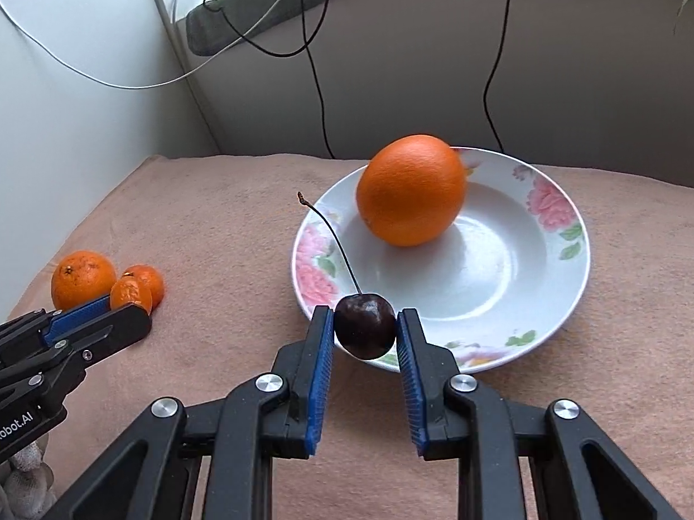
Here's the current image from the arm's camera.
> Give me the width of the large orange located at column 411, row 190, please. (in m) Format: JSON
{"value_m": 0.072}
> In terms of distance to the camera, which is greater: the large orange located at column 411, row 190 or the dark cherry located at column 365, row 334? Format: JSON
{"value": "large orange"}
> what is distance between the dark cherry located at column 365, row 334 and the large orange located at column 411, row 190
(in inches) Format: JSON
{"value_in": 4.0}
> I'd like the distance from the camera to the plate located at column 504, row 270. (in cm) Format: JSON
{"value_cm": 19.9}
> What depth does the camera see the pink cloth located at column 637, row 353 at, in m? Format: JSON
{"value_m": 0.138}
